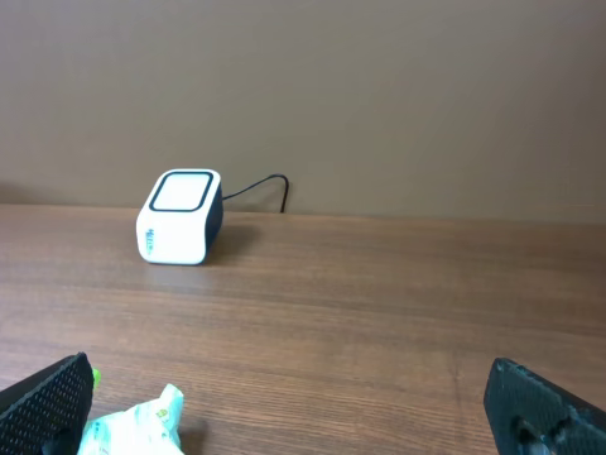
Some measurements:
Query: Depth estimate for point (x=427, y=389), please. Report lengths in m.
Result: Estimated at 0.33 meters.
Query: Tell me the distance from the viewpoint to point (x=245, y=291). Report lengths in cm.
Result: 45 centimeters from the camera.
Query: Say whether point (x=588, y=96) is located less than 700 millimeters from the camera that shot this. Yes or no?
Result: Yes
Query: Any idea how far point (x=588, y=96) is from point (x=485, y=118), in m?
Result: It's about 0.12 meters.
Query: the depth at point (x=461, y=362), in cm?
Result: Depth: 35 centimeters.
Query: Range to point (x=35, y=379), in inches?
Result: Looks like 3 inches.
